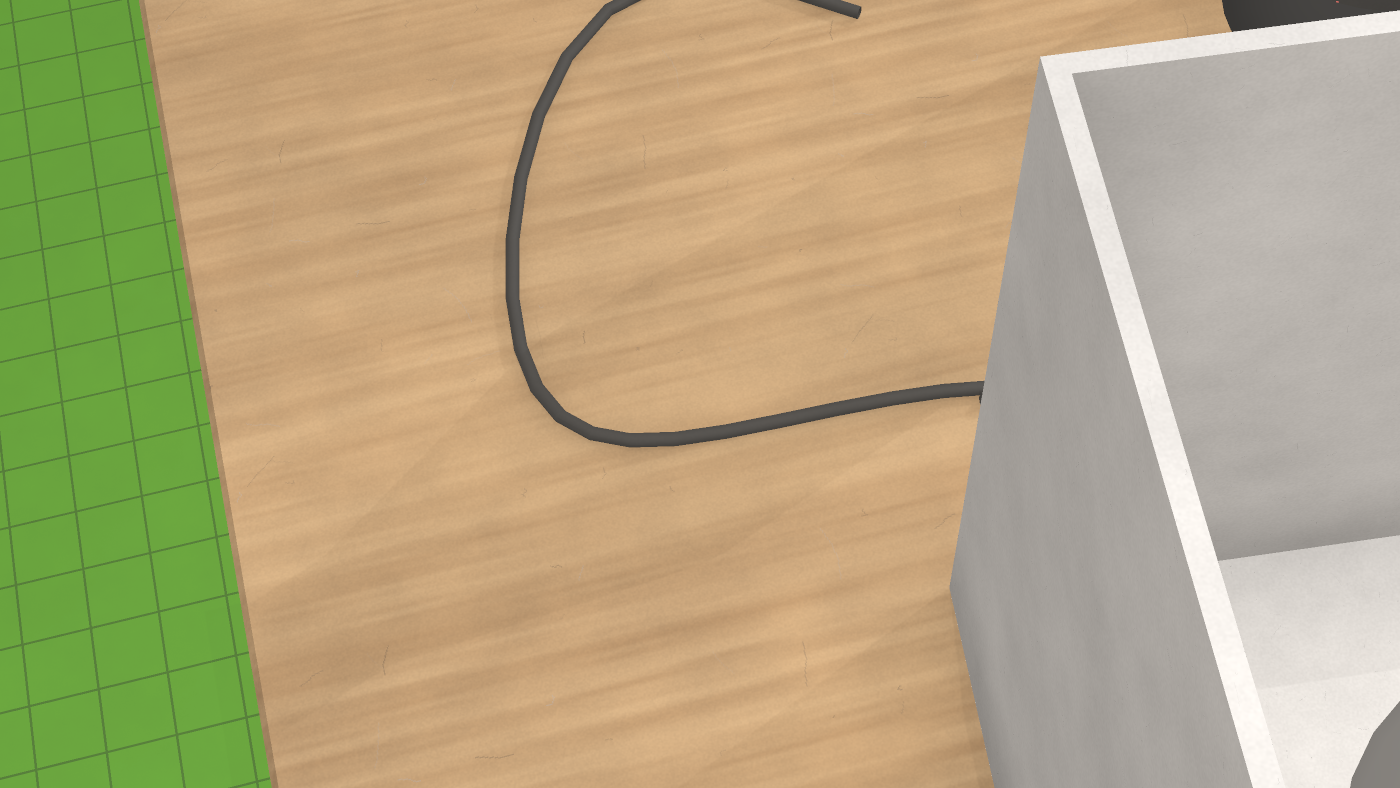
Operator: Estimate how far from the lens the surface at 969,660 is. Report lengths in centimeters. Roughly is fine. Number only.
Robot: 56
Operator: The surface at 228,718 is further than the surface at 1368,703 by how much (centimeters)? Roughly is fine. Number only.
Robot: 74
Operator: How far back from the surface at 1145,279 is the surface at 560,331 along the optical axis (centimeters)? Roughly is fine. Number only.
Robot: 17
Operator: Give the 3D distance separating the surface at 1368,703 and the surface at 969,660. Report lengths in centimeters. Roughly is fine. Number only.
Robot: 10
